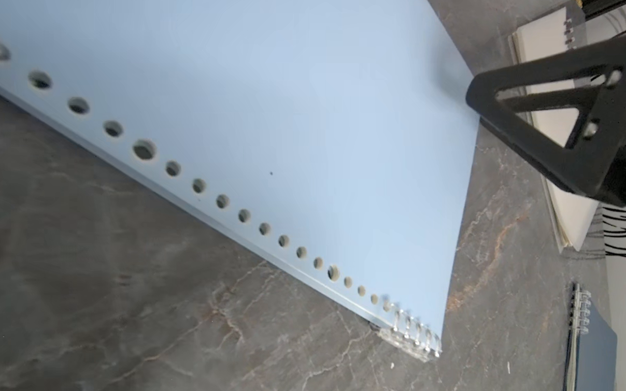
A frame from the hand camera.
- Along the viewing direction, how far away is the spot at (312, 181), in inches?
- 6.1 inches
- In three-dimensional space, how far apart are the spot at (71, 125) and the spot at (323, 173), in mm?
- 94 millimetres
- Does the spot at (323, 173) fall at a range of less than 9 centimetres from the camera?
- no
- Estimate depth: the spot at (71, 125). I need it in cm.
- 10.2 centimetres
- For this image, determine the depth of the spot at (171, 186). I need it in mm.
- 117 millimetres
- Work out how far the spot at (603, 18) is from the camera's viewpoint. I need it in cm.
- 54.6 centimetres
